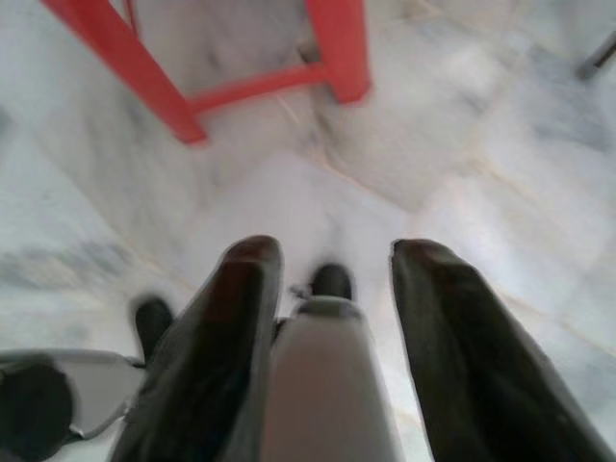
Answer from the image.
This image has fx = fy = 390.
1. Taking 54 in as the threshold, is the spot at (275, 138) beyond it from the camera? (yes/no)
no
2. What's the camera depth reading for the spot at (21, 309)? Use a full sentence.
From the viewpoint of this photo, the spot at (21, 309) is 26.9 in away.
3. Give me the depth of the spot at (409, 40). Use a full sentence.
The image puts the spot at (409, 40) at a depth of 24.6 in.
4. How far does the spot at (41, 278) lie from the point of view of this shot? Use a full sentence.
Relative to the camera, the spot at (41, 278) sits at a depth of 26.8 in.
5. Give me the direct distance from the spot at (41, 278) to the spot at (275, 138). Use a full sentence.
A string stretched from the spot at (41, 278) to the spot at (275, 138) would measure 18.9 in.
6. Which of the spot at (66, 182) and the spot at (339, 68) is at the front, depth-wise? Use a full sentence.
In the depth comparison of the spot at (66, 182) and the spot at (339, 68), the closer one is the spot at (339, 68).
